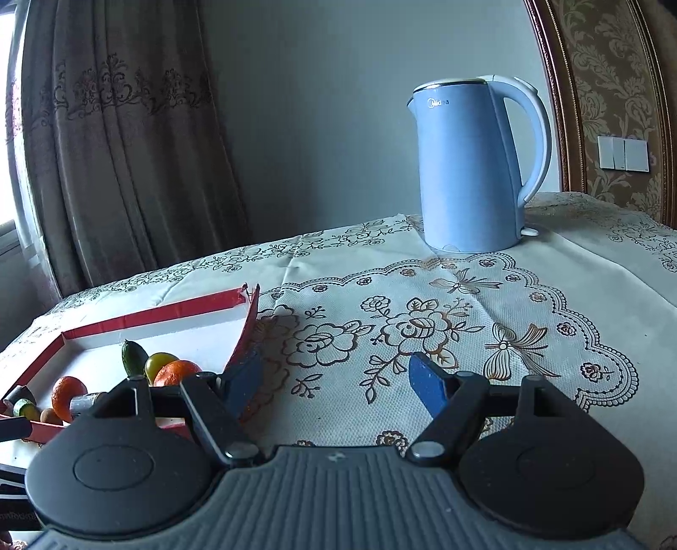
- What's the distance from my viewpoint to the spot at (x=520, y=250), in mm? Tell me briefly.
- The distance between the lens and the spot at (x=520, y=250) is 357 mm.
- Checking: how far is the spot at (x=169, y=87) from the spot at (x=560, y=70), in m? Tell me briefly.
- Taking depth into account, the spot at (x=169, y=87) and the spot at (x=560, y=70) are 1.319 m apart.
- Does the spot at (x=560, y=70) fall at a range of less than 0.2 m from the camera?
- no
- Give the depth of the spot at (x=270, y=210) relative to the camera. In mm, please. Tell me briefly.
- The spot at (x=270, y=210) is at a depth of 1252 mm.
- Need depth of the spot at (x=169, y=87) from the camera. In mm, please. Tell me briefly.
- Relative to the camera, the spot at (x=169, y=87) sits at a depth of 945 mm.
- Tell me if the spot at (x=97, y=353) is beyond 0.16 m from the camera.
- yes
